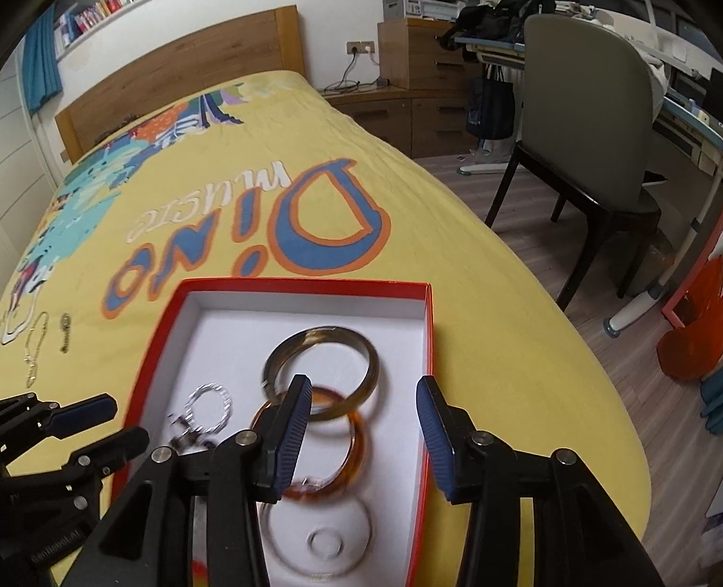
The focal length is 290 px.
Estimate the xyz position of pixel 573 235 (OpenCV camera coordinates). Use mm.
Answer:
(947, -275, 1040)

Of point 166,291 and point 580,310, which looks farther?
point 580,310

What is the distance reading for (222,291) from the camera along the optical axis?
21.8 cm

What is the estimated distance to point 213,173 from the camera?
459 millimetres

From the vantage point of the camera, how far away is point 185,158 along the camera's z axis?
0.57 metres

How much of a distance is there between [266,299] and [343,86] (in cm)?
164.5

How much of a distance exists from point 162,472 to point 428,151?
5.797 feet

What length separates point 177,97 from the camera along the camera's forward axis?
1091 mm

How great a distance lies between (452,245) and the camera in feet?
0.93

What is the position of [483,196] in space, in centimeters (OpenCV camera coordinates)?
(57.8, -46.8, 125.9)

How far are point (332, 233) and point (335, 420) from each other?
0.18m

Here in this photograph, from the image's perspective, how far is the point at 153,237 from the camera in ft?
1.09

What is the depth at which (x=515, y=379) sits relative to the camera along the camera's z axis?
183 mm

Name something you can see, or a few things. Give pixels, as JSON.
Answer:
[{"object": "grey chair", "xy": [589, 123]}, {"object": "wooden headboard", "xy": [177, 71]}]

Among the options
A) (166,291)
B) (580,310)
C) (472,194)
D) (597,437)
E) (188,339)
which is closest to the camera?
(597,437)

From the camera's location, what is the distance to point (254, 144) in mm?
539

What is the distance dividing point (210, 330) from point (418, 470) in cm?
19.4

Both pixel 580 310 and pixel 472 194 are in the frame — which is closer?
pixel 580 310
